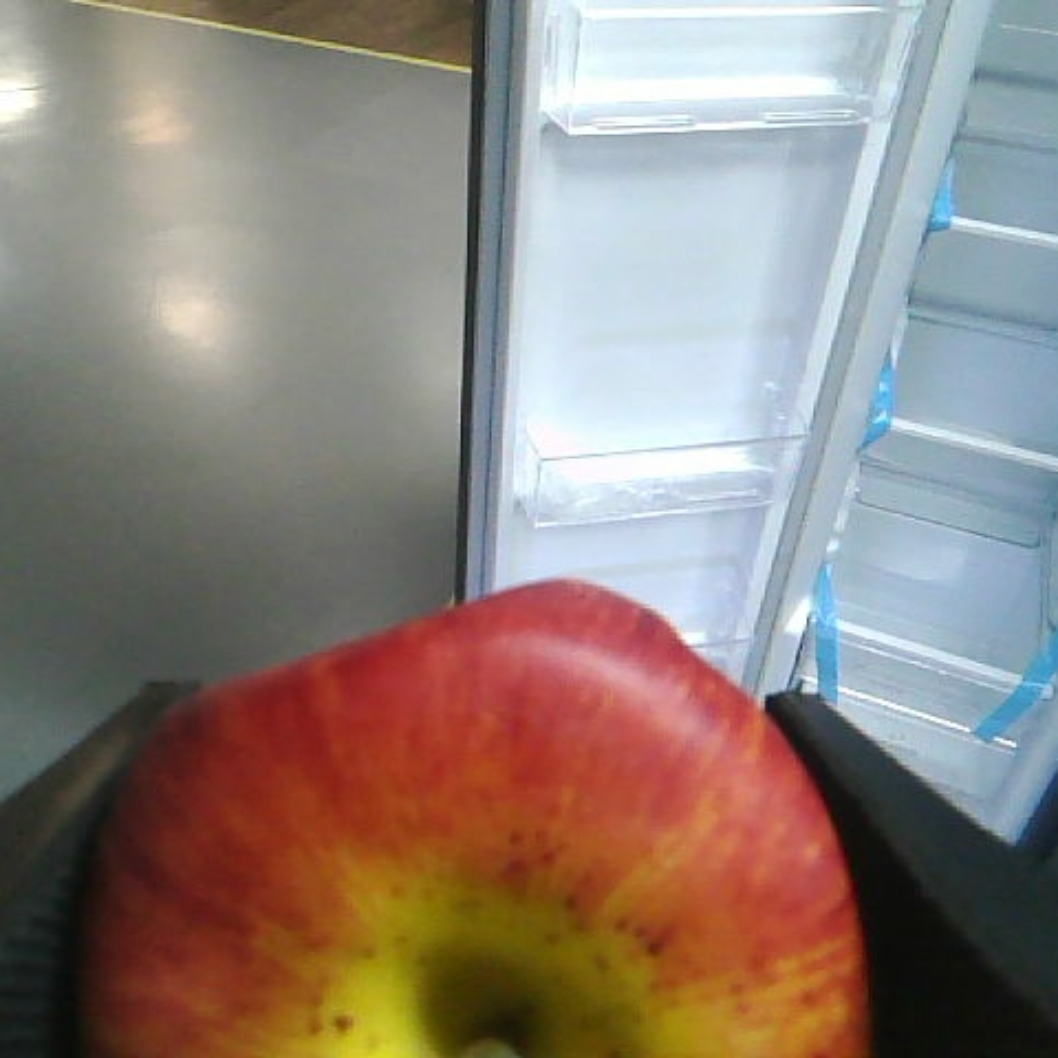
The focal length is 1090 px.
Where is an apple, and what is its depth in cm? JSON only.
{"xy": [499, 827], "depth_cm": 8.3}
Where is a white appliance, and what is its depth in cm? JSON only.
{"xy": [832, 320], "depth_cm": 101.6}
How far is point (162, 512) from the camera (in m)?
2.085
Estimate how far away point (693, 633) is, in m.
1.256
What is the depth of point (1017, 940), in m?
0.073
